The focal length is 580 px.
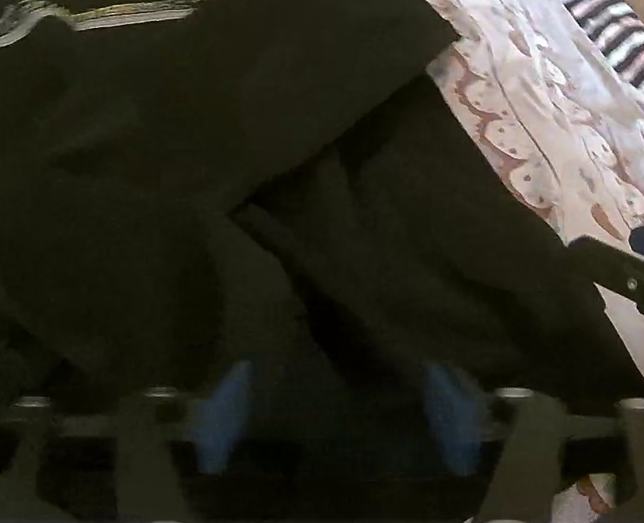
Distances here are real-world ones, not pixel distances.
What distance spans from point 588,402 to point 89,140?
1.002ft

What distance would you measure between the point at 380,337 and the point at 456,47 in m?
0.311

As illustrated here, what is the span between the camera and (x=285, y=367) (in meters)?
0.258

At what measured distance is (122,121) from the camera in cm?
31.4

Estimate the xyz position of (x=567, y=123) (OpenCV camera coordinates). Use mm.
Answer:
(199, -110, 433)

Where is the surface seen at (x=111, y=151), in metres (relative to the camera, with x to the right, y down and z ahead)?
(-0.116, -0.059, 0.302)

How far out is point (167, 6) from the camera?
15.32 inches

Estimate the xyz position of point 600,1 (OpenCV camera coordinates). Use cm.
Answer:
(38.3, -35.5, 67.8)

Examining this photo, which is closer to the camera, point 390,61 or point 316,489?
point 316,489

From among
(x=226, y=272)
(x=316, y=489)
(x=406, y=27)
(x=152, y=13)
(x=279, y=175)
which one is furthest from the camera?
(x=406, y=27)

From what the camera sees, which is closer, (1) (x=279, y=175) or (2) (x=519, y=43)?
(1) (x=279, y=175)

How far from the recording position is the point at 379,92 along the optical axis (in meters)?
0.387

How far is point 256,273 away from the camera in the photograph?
0.895ft

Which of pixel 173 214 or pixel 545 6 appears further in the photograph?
pixel 545 6

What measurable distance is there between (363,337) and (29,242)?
17.1 cm

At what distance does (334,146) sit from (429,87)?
4.34 inches

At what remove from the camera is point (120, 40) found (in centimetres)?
35.7

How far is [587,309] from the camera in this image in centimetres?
29.1

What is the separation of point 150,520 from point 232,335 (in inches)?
7.78

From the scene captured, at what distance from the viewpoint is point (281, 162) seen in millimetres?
327

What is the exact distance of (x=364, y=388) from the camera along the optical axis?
26.2 centimetres

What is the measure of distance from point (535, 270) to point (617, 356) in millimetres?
68

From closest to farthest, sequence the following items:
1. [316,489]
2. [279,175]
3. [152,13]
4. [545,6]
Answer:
[316,489]
[279,175]
[152,13]
[545,6]
